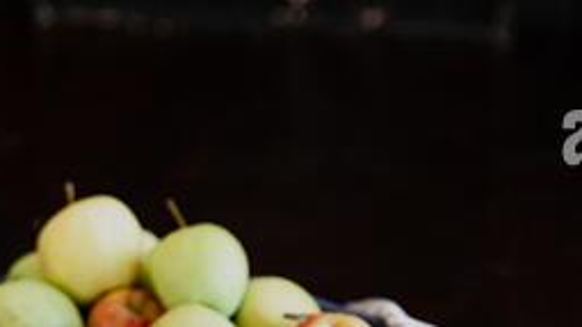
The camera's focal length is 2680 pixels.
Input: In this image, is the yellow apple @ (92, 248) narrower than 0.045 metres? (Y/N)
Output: N
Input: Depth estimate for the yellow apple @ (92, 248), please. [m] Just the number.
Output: 1.77
